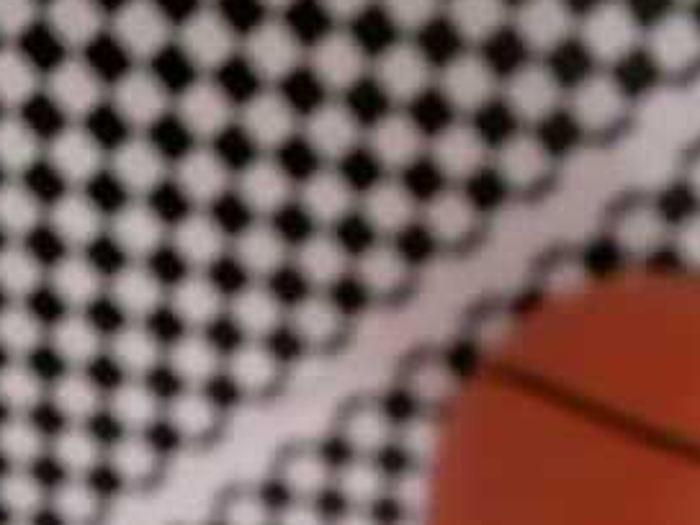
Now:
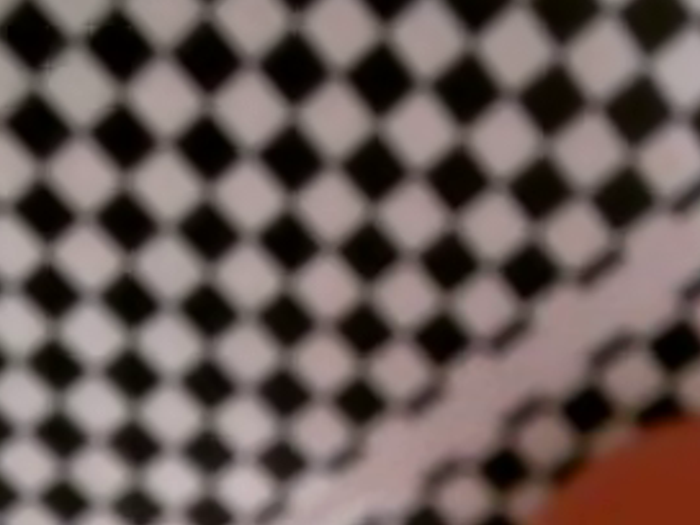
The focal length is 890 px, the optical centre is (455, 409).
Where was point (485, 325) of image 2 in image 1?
[451, 232]
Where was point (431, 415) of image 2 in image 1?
[406, 308]
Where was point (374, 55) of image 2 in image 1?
[370, 13]
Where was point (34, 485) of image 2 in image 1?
[80, 357]
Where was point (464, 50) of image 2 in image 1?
[438, 9]
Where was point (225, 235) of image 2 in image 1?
[247, 155]
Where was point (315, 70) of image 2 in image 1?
[324, 24]
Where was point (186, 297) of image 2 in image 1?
[213, 204]
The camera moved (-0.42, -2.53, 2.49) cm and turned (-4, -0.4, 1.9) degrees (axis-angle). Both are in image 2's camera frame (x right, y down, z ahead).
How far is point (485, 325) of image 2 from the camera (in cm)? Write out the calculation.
Match in image 1: (451, 232)
Lens distortion: small
Without the rotation = (451, 232) rotated by (4, 0.4, -1.9) degrees = (450, 167)
Shift in y = 167 - 325 = -158 px
Pixels from centre = 167 - 409 = -242 px
Depth = (focal length * move down - pixels from centre * move ahead) / shift = (890 * (-2.53) - (-242) * 2.49) / (-158) = (-2251.7 - (-602.58)) / (-158) = -1649.12 / (-158) = 10.4 cm
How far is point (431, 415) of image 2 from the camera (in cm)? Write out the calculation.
Match in image 1: (406, 308)
Lens distortion: small
Without the rotation = (406, 308) rotated by (4, 0.4, -1.9) degrees = (407, 246)
Shift in y = 246 - 415 = -169 px
Pixels from centre = 246 - 409 = -163 px
Depth = (focal length * move down - pixels from centre * move ahead) / shift = (890 * (-2.53) - (-163) * 2.49) / (-169) = (-2251.7 - (-405.87)) / (-169) = -1845.83 / (-169) = 10.9 cm
